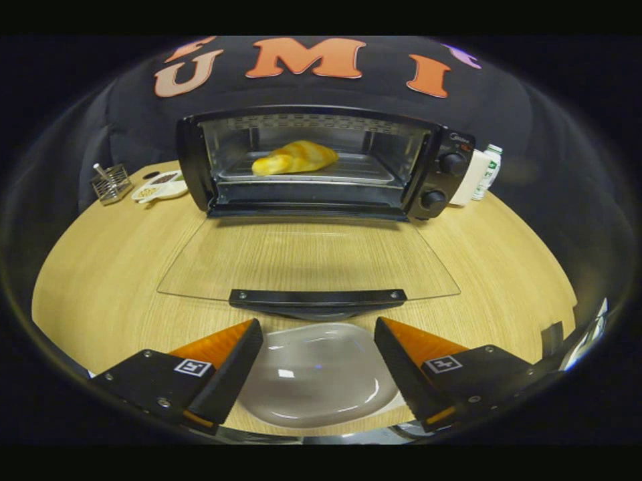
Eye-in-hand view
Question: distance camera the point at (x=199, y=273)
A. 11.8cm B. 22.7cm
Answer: B. 22.7cm

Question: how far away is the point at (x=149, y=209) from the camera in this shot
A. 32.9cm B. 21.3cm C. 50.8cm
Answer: A. 32.9cm

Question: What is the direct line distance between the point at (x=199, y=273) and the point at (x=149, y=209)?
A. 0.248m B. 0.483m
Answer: A. 0.248m

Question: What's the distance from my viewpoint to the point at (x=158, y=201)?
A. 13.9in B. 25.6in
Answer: A. 13.9in

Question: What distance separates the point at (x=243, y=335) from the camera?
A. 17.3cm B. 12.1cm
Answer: B. 12.1cm

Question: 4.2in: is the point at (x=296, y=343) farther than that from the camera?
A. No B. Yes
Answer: B. Yes

